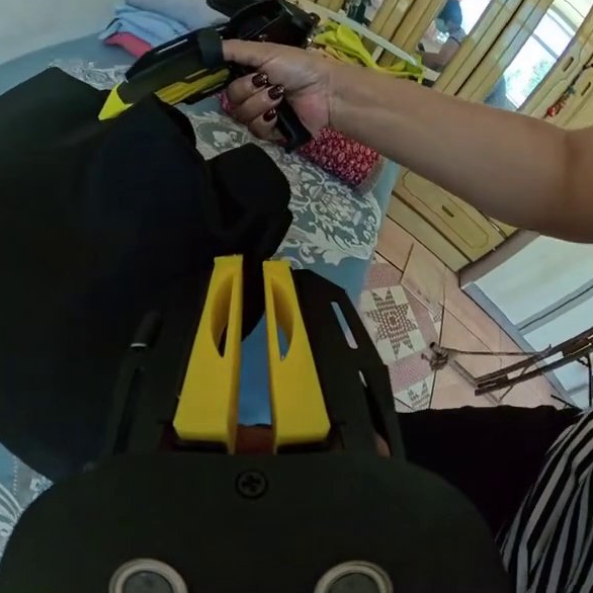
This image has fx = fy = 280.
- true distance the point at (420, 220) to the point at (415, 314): 59 cm.
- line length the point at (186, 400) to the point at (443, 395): 149 cm.
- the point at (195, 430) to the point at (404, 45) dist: 156 cm.
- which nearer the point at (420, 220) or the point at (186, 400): The point at (186, 400).
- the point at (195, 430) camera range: 6 cm.
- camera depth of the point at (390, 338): 126 cm.
